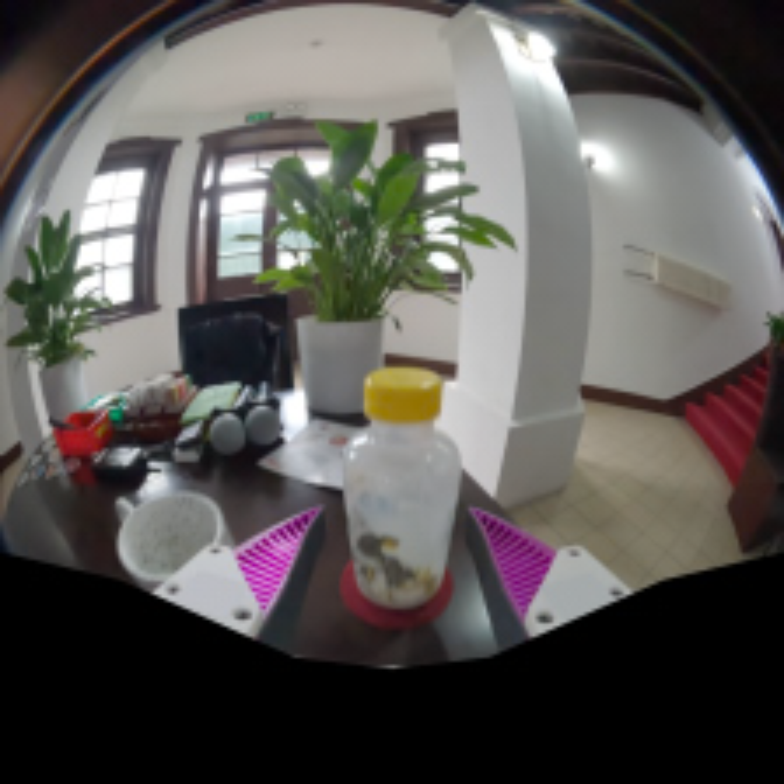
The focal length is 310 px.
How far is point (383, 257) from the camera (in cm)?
49.9
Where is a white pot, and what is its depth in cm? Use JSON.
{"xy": [337, 358], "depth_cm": 47.9}
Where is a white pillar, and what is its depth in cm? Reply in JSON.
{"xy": [512, 411], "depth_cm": 110.8}
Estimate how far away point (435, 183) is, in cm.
280.8
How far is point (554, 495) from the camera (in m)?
1.294
